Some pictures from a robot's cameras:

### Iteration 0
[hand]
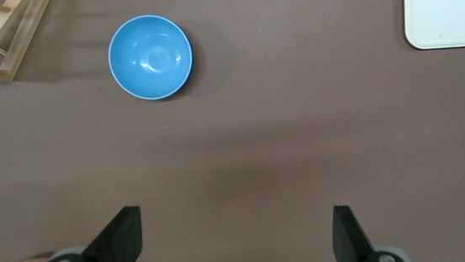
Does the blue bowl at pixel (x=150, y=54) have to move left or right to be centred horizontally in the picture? right

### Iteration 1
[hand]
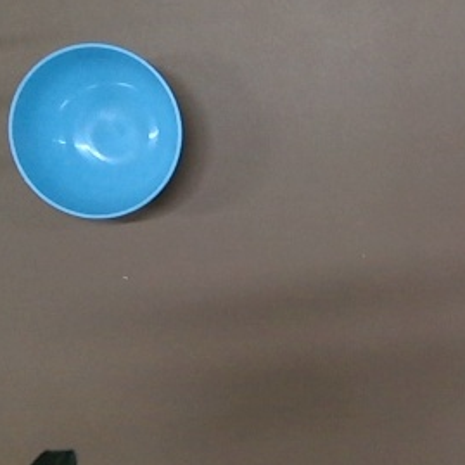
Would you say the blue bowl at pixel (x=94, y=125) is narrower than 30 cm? yep
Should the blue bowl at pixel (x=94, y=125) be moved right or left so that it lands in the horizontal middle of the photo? right
